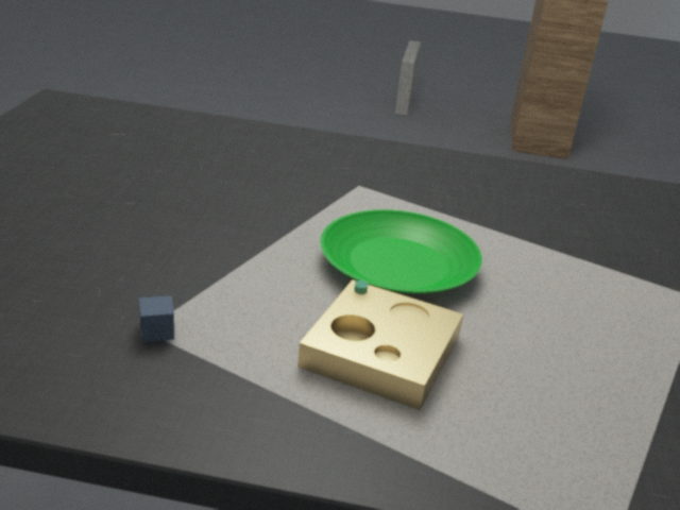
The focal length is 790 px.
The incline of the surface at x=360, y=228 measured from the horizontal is 28 deg.
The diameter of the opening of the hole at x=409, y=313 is 3cm.
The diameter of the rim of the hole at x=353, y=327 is 4cm.
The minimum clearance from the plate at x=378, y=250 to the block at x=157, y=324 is 15cm.
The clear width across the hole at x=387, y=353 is 2cm.
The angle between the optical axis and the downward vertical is 60 deg.
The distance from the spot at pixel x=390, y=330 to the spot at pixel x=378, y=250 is 17cm.
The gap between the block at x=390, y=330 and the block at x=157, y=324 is 10cm.
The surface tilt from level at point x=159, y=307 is 0 deg.
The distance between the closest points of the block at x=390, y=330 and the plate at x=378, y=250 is 1cm.
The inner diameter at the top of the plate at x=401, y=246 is 15cm.
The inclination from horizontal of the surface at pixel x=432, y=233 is 29 deg.
